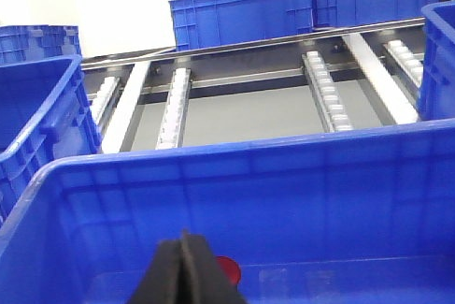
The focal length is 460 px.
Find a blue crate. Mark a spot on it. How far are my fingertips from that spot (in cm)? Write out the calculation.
Where the fingertips would meet: pixel (184, 272), depth ≈ 11.7 cm
Blue crate: pixel (270, 11), depth ≈ 142.0 cm
Forward = object depth − fingertip depth = 142.0 − 11.7 = 130.3 cm
Right of the fingertips ≈ 29.8 cm
Down from the fingertips ≈ -44.6 cm
Total distance = √(forward² + right² + down²) = √(130.3² + 29.8² + (-44.6)²) = 140.9 cm
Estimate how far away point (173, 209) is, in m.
0.490
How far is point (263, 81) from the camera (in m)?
1.081
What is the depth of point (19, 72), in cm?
78.5
